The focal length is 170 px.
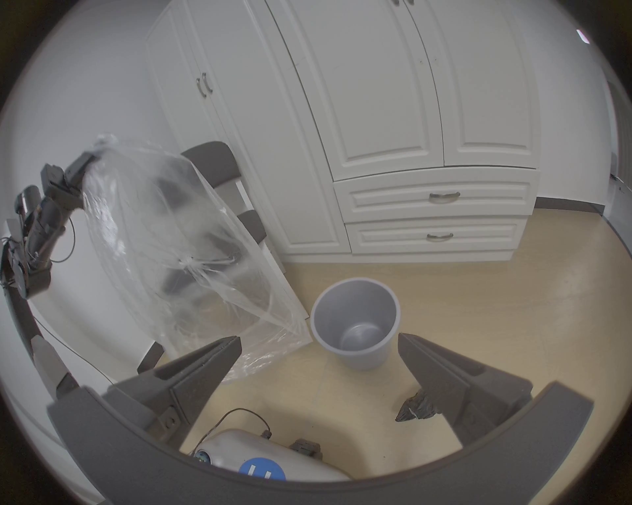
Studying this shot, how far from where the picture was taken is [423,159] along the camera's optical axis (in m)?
0.457

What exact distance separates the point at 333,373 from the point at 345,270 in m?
0.500

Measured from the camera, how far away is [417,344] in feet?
0.233

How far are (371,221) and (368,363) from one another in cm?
51.9

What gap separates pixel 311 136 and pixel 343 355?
667 mm

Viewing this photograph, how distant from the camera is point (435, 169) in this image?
45.2 cm

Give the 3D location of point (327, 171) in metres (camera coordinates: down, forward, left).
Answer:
(-0.308, 0.604, -0.043)

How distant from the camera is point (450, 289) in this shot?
0.581 m

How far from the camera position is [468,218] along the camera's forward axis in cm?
50.6

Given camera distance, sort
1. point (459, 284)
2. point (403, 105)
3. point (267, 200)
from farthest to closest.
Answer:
point (267, 200), point (459, 284), point (403, 105)

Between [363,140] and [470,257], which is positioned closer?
[363,140]

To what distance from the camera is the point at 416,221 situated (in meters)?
0.605

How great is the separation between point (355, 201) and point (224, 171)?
0.567 m

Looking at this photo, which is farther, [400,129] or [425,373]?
[400,129]

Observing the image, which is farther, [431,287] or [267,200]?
[267,200]

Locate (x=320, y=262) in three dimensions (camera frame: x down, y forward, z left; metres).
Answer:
(0.055, 0.978, -0.027)

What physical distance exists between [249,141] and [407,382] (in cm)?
104.2

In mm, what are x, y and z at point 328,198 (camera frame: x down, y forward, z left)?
(-225, 680, -50)

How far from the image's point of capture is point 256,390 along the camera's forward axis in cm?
51.2

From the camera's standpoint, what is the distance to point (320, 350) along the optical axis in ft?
1.919

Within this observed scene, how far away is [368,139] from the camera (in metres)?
0.483

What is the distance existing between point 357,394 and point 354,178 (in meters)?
0.726

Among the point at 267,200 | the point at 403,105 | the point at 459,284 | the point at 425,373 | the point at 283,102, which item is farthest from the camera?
the point at 267,200
